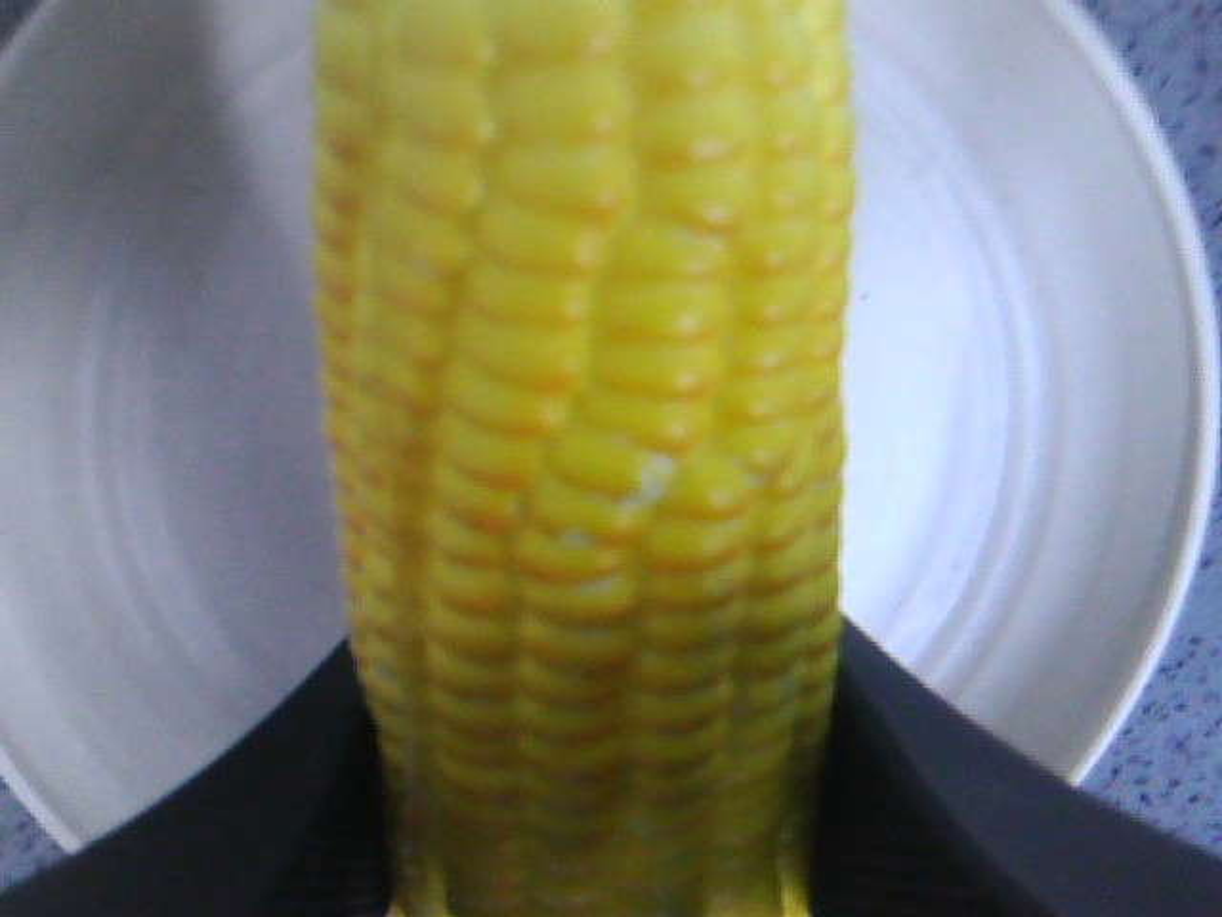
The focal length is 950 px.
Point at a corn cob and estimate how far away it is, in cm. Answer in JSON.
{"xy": [583, 201], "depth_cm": 6.9}
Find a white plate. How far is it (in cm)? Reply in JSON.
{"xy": [1033, 411], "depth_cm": 16.6}
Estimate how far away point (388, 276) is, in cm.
7.4
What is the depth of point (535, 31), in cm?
6.7
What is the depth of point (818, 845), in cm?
9.7
